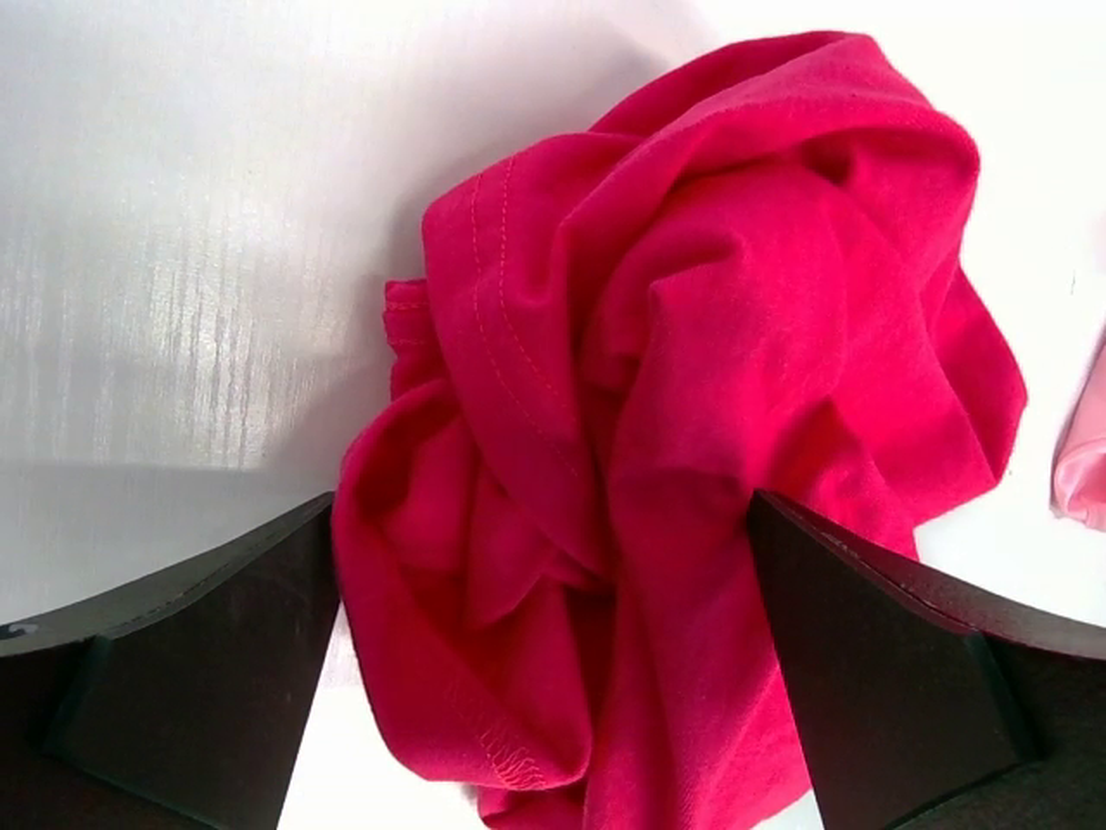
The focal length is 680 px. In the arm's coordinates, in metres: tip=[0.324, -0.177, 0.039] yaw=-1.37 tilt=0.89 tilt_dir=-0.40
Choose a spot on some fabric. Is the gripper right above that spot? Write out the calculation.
Fabric: at (697, 301)
Where the gripper would land: (548, 503)
Error right in the picture ≈ 0.005 m
Error up in the picture ≈ 0.045 m
Picture right, in the arm's axes = (cos(yaw), sin(yaw)) = (cos(-1.37), sin(-1.37)) = (0.199, -0.980)
Picture up, in the arm's axes = (-sin(yaw), cos(yaw)) = (0.980, 0.199)
Move = error right × picture right + error up × picture up = 0.005 × (0.199, -0.980) + 0.045 × (0.980, 0.199) = (0.045, 0.004) m
New position = tip + move = (0.324, -0.177) + (0.045, 0.004) = (0.369, -0.173) m
Distance to move = √(0.045² + 0.004²) = 0.045 m
Lined up (within 0.02 m)? 0.045 ≥ 0.02, so no
